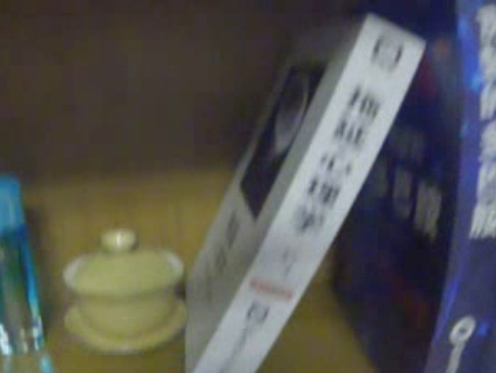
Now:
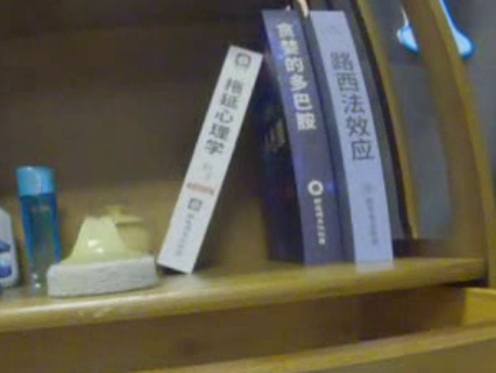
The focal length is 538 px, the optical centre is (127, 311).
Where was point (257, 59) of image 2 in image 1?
[413, 53]
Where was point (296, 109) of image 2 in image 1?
[478, 194]
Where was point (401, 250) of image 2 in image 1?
out of view
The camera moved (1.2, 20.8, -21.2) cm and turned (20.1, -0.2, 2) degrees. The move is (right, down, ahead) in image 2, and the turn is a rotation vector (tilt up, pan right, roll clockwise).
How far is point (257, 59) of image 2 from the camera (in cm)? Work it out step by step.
In image 1: (413, 53)
Lens distortion: too large to triangulate
Estimated depth ≈ 45.3 cm
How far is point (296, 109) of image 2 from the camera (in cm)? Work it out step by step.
In image 1: (478, 194)
Lens distortion: too large to triangulate
Estimated depth ≈ 42.3 cm
